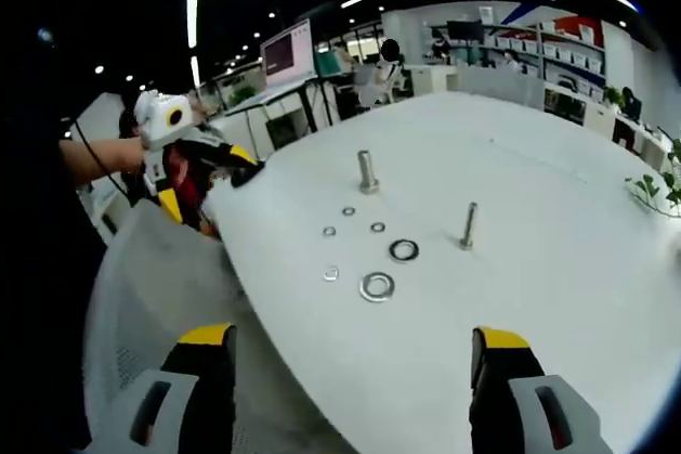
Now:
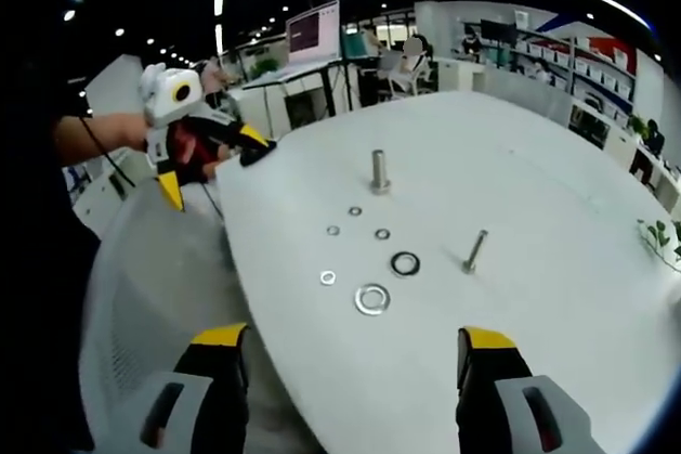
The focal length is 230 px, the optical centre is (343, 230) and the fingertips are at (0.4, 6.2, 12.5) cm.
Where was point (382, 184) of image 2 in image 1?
[371, 183]
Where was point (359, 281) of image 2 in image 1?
[362, 272]
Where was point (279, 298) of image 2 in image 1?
[284, 298]
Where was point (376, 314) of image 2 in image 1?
[382, 301]
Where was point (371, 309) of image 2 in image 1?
[376, 296]
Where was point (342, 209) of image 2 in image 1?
[336, 211]
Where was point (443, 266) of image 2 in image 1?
[440, 246]
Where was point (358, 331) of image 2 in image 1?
[366, 318]
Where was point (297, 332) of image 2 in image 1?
[305, 328]
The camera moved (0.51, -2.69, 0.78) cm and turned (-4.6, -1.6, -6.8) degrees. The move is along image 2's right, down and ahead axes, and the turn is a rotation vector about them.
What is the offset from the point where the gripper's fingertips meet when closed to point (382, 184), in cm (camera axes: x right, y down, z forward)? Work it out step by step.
Same point in image 1: (371, 183)
Lens distortion: small
With the camera's turn undone = (371, 183) rotated by (4.6, 1.6, 6.8) degrees = (385, 167)
Parallax in y = 167 - 184 = -17 px
Pixels from centre = 167 - 230 = -63 px
Depth = (focal length * move down - pixels from centre * move ahead) / parallax = (230 * (-2.69) - (-63) * 0.78) / (-17) = (-618.7 - (-49.14)) / (-17) = -569.56 / (-17) = 33.5 cm
Right of the camera ~ 5.8 cm
Down from the camera ~ -6.8 cm
Offset = (right, down, depth) - fingertips = (5.8, -6.8, 33.5) - (0.4, 6.2, 12.5) = (5.4, -13.0, 21.0) cm
Would closing now pinch that exact spot? no
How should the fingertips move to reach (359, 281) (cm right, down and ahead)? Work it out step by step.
Same point in image 1: (362, 272)
Lens distortion: small
With the camera's turn undone = (362, 272) rotated by (4.6, 1.6, 6.8) degrees = (364, 256)
Parallax in y = 256 - 281 = -25 px
Pixels from centre = 256 - 230 = 26 px
Depth = (focal length * move down - pixels from centre * move ahead) / parallax = (230 * (-2.69) - 26 * 0.78) / (-25) = (-618.7 - 20.28) / (-25) = -638.98 / (-25) = 25.6 cm
Right of the camera = (x - centre x) * depth / focal length = (359 - 343) * 25.6 / 230 = 1.8 cm
Down from the camera = (y - centre y) * depth / focal length = (281 - 230) * 25.6 / 230 = 5.7 cm
Offset = (right, down, depth) - fingertips = (1.8, 5.7, 25.6) - (0.4, 6.2, 12.5) = (1.4, -0.5, 13.1) cm
Would closing now pinch that exact spot? no
